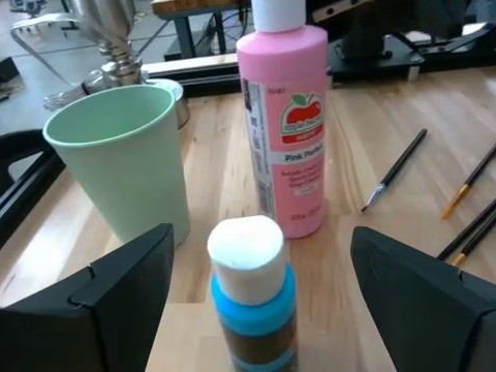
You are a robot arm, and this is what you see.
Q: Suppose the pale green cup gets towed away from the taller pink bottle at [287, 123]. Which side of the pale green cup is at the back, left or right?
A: Right.
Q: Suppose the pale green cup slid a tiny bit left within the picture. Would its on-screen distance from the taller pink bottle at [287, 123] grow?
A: Yes.
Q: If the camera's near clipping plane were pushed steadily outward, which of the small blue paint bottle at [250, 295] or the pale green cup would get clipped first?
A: The small blue paint bottle.
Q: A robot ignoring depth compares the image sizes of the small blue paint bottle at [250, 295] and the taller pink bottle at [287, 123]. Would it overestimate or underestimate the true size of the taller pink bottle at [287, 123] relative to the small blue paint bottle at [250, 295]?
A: Underestimate.
